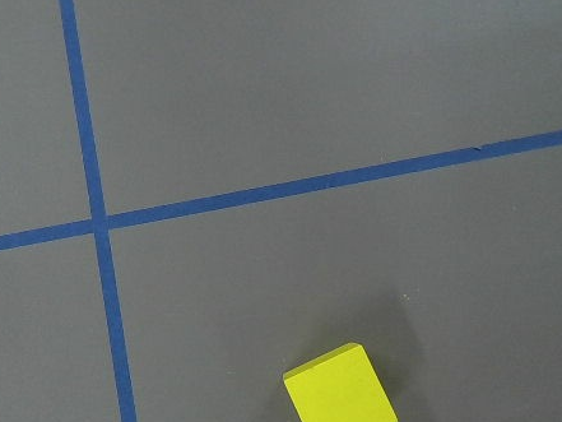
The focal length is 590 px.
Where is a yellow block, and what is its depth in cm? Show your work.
Pixel: (338, 397)
Opposite edges: (299, 417), (378, 380)
Apparent size = √((378 - 299)² + (417 - 380)²) = 87 px
Real size ≈ 5.0 cm
Depth = focal length × real size / apparent size = 590 × 5.0 / 87 = 33.9 cm
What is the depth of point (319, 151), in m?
0.410
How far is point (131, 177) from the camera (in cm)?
41.1
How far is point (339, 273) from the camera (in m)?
0.400
